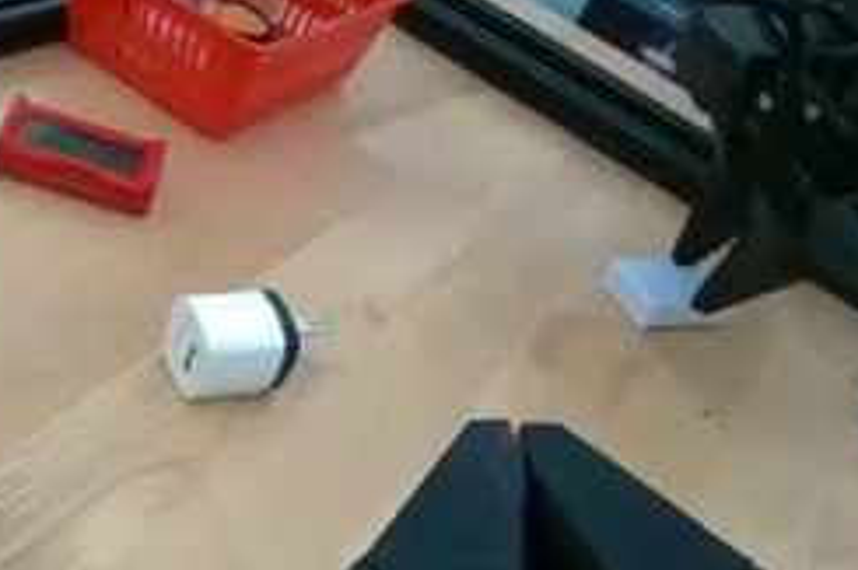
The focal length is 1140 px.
(1) For the white plug to have a larger x coordinate than the red flat block near (78, 148), which way must the x-axis increase across the image: right or left?
Solution: right
(2) Turned upside down by a half turn, would the image show the white plug in its right half?
Solution: yes
(3) A horizontal line sweeps up the photo from the bottom edge. Which of the red flat block near (78, 148) or the white plug does it touch first?
Solution: the white plug
(4) If the photo is rotated 90 degrees clockwise, which ends up farther left: the red flat block near (78, 148) or the white plug?
Solution: the white plug
